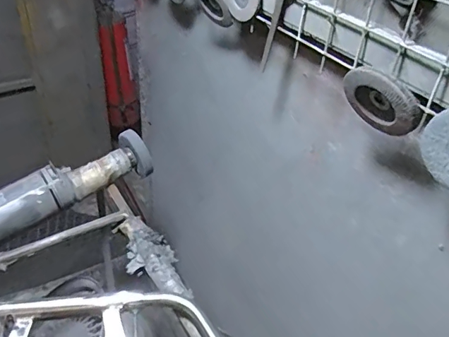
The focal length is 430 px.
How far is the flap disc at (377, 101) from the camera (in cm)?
52.0
